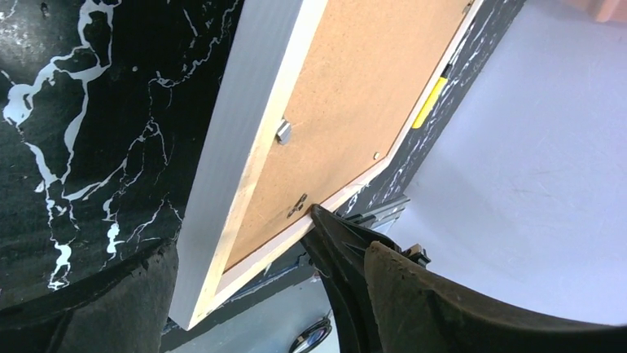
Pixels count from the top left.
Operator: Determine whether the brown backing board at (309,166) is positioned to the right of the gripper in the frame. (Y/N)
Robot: Y
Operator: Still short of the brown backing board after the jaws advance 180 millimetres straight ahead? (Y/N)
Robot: N
